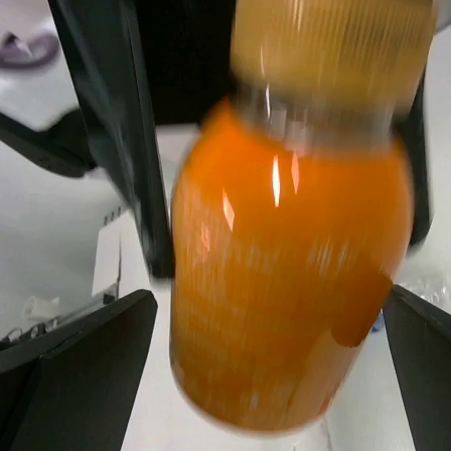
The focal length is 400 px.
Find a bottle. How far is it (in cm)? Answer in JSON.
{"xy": [292, 196], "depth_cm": 8.8}
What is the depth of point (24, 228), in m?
1.086
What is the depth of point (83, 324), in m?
0.107
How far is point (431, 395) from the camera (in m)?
0.102
